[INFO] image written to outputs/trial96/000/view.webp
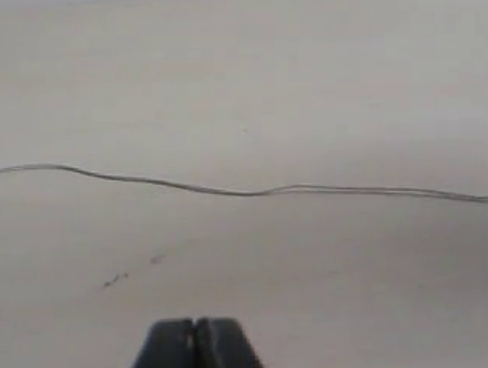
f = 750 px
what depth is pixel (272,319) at It's roughly 0.357 m from the lens.
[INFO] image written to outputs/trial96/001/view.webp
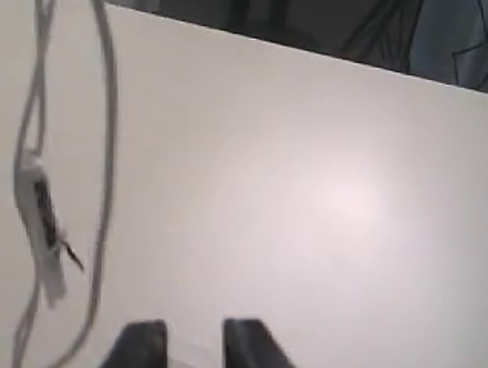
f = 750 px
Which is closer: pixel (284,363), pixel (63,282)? I'd say pixel (284,363).
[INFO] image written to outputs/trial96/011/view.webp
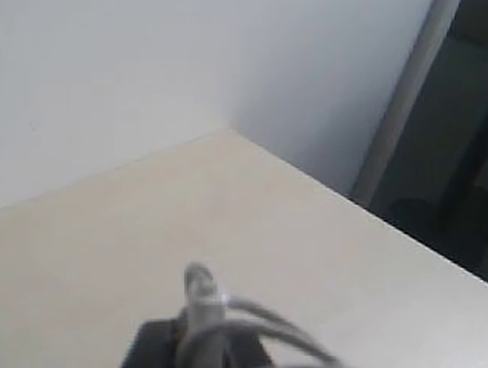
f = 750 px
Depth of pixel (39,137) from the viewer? Its depth is about 0.685 m.
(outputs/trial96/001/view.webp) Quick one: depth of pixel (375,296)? Somewhere near 0.504 m.
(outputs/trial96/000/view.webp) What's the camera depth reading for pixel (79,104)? Estimated at 0.519 m.
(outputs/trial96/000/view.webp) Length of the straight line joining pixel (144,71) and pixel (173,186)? Straight line: 0.145 m.
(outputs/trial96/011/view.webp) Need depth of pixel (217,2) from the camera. Its depth is about 0.808 m.
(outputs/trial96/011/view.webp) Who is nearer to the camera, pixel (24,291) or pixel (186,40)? Pixel (24,291), it seems.
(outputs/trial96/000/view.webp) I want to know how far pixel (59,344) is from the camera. Around 0.346 m.
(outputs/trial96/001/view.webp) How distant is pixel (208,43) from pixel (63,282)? Straight line: 0.414 m.
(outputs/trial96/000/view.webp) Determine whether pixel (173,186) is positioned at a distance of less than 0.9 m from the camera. Yes
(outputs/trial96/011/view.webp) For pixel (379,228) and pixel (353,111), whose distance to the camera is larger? Pixel (353,111) is further away.
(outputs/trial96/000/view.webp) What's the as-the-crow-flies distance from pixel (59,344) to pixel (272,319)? I get 0.100 m.
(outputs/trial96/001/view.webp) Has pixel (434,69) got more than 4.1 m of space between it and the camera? No
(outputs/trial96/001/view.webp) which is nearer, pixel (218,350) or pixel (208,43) Pixel (218,350) is the nearer one.
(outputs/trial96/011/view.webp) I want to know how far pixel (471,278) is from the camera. Estimated at 0.824 m.
